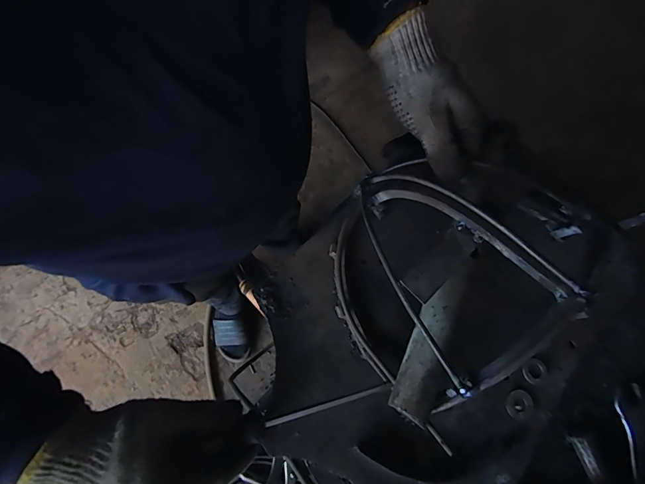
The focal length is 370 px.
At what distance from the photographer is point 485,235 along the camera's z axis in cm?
29.0

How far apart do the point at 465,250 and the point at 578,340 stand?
0.20 metres

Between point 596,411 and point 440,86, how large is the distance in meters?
0.36

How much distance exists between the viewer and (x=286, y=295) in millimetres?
367

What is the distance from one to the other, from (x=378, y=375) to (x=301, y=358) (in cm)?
7.4

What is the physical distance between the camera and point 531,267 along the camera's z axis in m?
0.28

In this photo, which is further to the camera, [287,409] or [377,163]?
[377,163]

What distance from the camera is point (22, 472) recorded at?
0.25 metres

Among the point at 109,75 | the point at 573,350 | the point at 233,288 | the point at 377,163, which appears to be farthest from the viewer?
the point at 377,163

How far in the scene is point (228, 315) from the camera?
1111mm

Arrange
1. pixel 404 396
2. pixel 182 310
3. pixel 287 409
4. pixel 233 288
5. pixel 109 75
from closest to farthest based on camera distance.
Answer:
pixel 109 75
pixel 404 396
pixel 287 409
pixel 233 288
pixel 182 310

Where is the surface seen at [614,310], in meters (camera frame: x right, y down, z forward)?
(0.315, 0.074, 0.405)

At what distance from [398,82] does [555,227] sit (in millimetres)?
229

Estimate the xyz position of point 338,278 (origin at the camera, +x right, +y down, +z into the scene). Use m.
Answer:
(0.016, 0.037, 0.374)

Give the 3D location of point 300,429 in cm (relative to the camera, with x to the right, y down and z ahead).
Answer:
(-2.0, 16.8, 33.6)

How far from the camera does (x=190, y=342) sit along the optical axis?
115.3 centimetres

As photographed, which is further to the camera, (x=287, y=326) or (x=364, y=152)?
(x=364, y=152)

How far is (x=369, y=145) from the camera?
1.36 metres

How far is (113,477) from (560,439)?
0.40 metres

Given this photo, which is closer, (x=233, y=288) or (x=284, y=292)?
(x=284, y=292)

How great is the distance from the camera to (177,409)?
0.29 m

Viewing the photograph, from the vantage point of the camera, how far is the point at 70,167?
187mm

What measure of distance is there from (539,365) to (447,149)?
23.7cm
